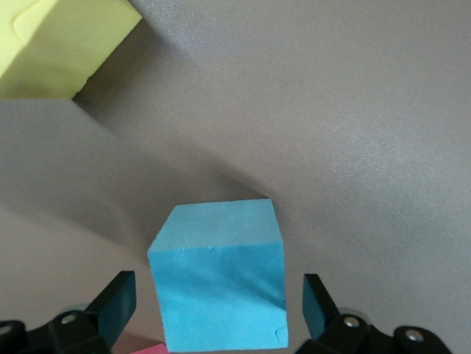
1. If someone who confuses left with right were asked to point at the object on the right here, which would they point at, the blue cube seen at (221, 284) or the yellow cube seen at (52, 43)?
1: the blue cube 2: the yellow cube
2: the yellow cube
2. From the camera, which is not to the right of the other, the yellow cube seen at (52, 43) or the blue cube seen at (221, 284)?
1: the blue cube 2: the yellow cube
2: the yellow cube
